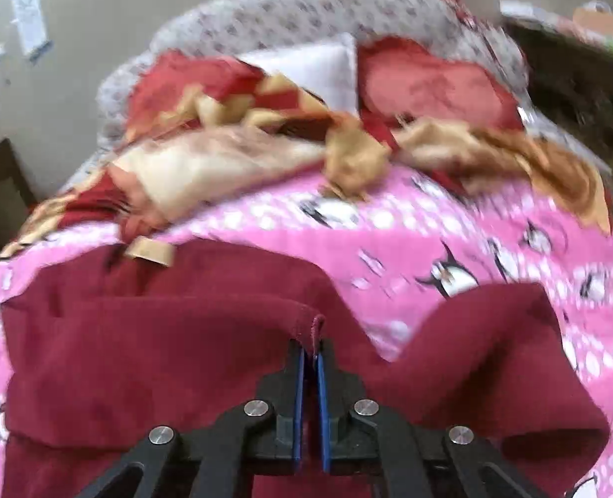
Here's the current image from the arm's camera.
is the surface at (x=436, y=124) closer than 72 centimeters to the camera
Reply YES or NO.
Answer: YES
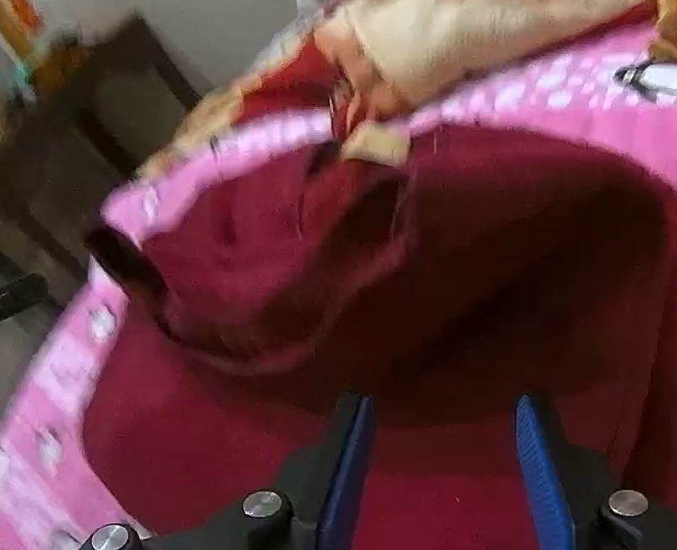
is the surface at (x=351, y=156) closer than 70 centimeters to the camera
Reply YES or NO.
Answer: YES
